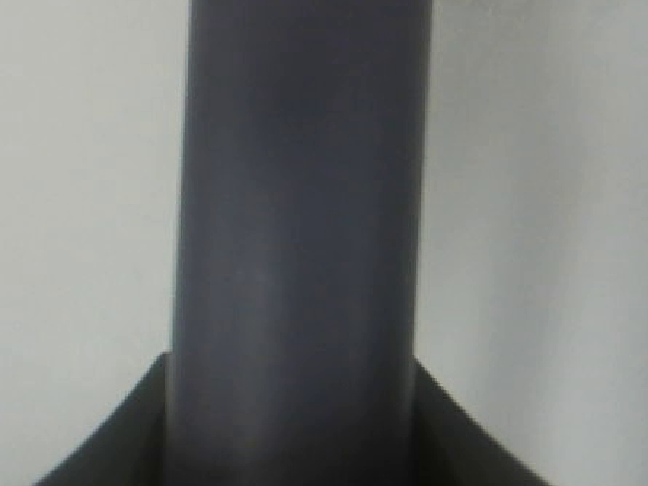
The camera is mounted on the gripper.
> Depth of the surface at (41, 373) from the viewer?
A. 20.4 cm B. 5.9 cm C. 11.0 cm D. 38.0 cm
D. 38.0 cm
> how far away is the surface at (476, 86) from the camera in this shot
A. 36.9 cm B. 71.5 cm
A. 36.9 cm
> What's the z-distance of the surface at (156, 15) from the camera?
A. 74.7 cm B. 36.9 cm
B. 36.9 cm
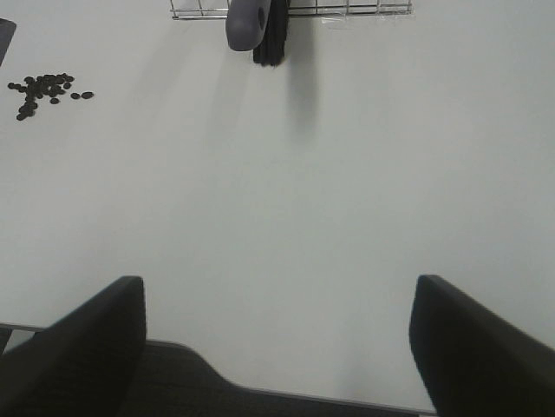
> Depth of the surface at (360, 343) from the viewer?
A. 150.4 cm B. 70.0 cm C. 32.5 cm D. 15.1 cm
C. 32.5 cm
> how far away is the surface at (222, 100) from the camera in this shot
A. 47.5 cm B. 13.9 cm C. 87.7 cm D. 25.7 cm
A. 47.5 cm
> What's the z-distance of the surface at (89, 359) from the camera?
A. 4.6 cm B. 8.7 cm
B. 8.7 cm
